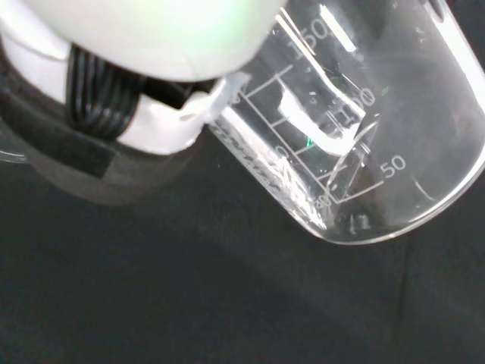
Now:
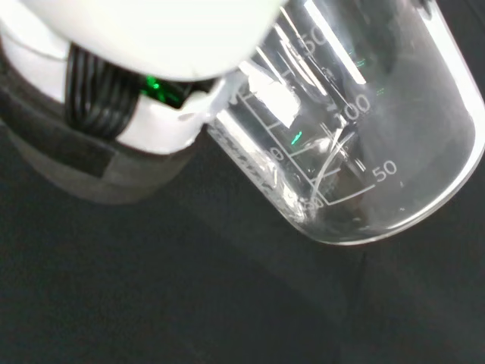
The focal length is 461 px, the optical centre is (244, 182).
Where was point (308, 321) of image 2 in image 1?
[348, 351]
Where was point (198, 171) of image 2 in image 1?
[210, 194]
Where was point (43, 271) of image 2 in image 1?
[49, 309]
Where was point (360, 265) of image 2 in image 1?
[400, 285]
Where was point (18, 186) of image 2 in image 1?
[20, 220]
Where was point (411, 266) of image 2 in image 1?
[459, 283]
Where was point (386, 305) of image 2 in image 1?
[436, 328]
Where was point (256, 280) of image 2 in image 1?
[284, 307]
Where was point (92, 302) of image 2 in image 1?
[103, 340]
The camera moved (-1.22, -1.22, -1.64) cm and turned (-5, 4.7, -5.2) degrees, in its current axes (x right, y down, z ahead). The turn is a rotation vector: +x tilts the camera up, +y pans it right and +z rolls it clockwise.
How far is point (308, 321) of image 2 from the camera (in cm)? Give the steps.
Same point in image 1: (348, 351)
Lens distortion: small
With the camera's turn undone = (348, 351) rotated by (5, -4.7, 5.2) degrees = (293, 311)
Shift in x = 293 - 308 = -15 px
Pixels from centre = 293 - 244 = 49 px
Depth = (focal length * move right - pixels from centre * move ahead) / shift = (461 * (-1.22) - 49 * (-1.64)) / (-15) = (-562.42 - (-80.36)) / (-15) = -482.06 / (-15) = 32.1 cm
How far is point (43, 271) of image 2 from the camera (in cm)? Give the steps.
Same point in image 1: (49, 309)
Lens distortion: small
With the camera's turn undone = (49, 309) rotated by (5, -4.7, 5.2) degrees = (-2, 251)
Shift in x = -2 - 43 = -45 px
Pixels from centre = -2 - 244 = -246 px
Depth = (focal length * move right - pixels from centre * move ahead) / shift = (461 * (-1.22) - (-246) * (-1.64)) / (-45) = (-562.42 - 403.44) / (-45) = -965.86 / (-45) = 21.5 cm
